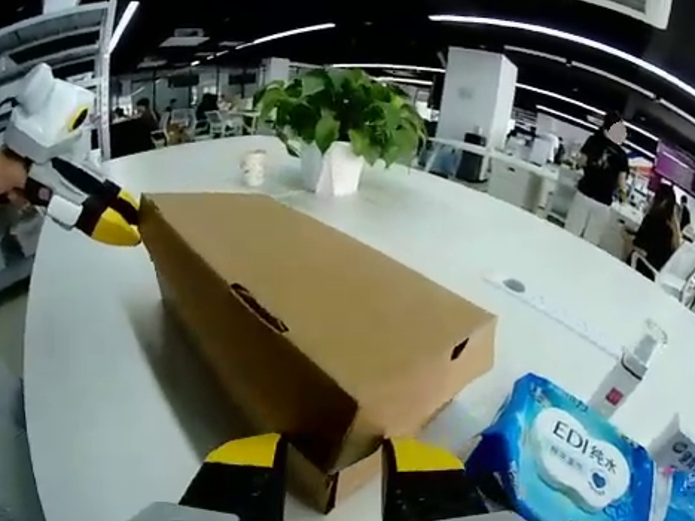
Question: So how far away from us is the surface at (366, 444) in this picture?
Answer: 4.1 inches

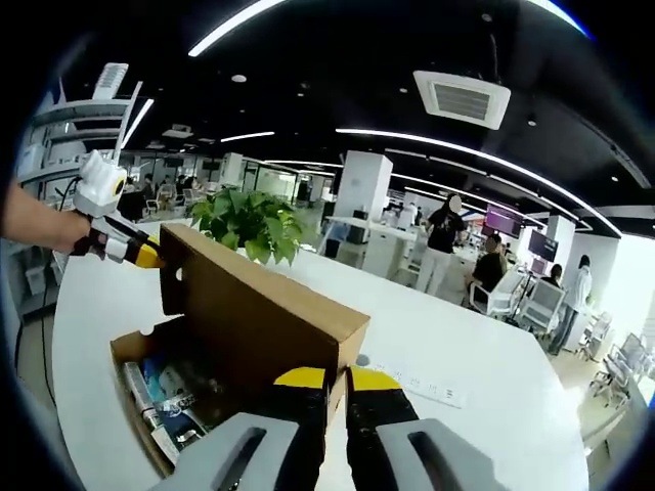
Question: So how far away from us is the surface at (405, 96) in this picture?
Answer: 82.5 inches

